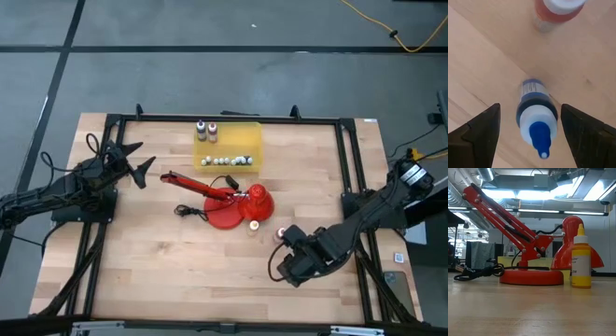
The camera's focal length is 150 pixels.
| the orange-red bottle @ <557, 12> left or right of hand | Right. |
| the blue food coloring bottle @ <536, 119> fingertip range | 1.1cm. |
| Image up/down needed from the tool axis for the orange-red bottle @ <557, 12> | Up. |
| the orange-red bottle @ <557, 12> along-axis offset from the fingertips | 0.8cm. |
